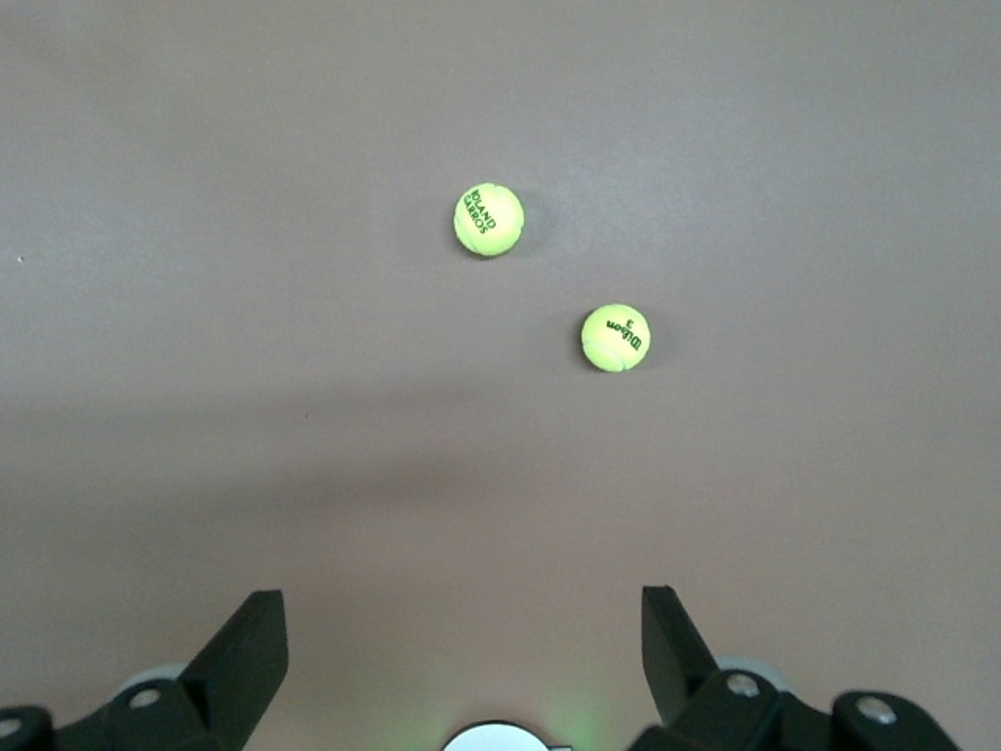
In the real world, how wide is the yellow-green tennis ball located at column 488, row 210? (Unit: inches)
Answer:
The yellow-green tennis ball located at column 488, row 210: about 2.5 in.
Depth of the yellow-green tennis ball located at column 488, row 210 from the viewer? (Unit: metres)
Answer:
The camera is 0.568 m from the yellow-green tennis ball located at column 488, row 210.
